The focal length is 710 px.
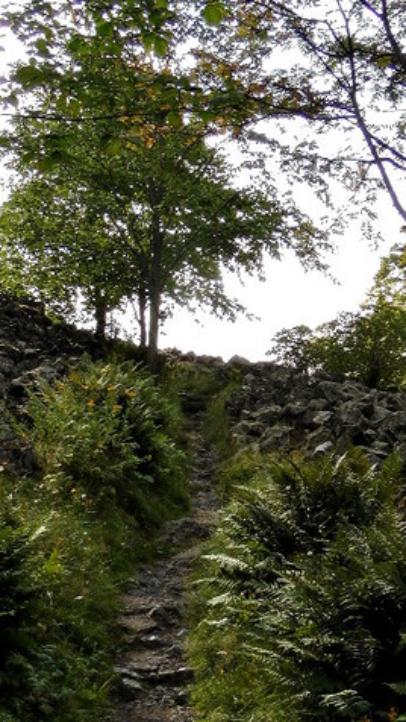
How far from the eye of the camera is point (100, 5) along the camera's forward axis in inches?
154

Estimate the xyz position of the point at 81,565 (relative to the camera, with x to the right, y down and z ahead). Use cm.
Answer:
(-134, 224, 762)

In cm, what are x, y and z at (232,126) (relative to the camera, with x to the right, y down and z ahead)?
(31, -249, 782)

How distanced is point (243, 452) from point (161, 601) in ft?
17.8

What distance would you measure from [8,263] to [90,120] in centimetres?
1480

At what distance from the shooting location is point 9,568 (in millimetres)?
5450

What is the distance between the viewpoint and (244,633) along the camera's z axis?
6.01m

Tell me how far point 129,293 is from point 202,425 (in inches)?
176

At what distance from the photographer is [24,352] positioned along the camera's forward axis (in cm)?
1449

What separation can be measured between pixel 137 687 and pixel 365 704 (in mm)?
2538

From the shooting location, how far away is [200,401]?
2016 centimetres

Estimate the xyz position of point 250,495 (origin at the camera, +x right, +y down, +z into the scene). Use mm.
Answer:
(580, 1635, 8521)

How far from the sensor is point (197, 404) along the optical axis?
19888 millimetres

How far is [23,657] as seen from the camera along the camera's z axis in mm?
5054

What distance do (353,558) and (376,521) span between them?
1.85 metres

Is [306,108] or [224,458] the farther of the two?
[224,458]

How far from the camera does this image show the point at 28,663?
16.5ft

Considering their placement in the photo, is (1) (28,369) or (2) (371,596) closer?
(2) (371,596)

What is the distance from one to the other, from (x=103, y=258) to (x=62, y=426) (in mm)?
9361

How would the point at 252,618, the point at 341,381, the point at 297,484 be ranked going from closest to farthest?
1. the point at 252,618
2. the point at 297,484
3. the point at 341,381

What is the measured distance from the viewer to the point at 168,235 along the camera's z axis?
19.7 m

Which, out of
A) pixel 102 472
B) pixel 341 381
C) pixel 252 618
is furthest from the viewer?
pixel 341 381

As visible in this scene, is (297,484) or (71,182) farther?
(71,182)
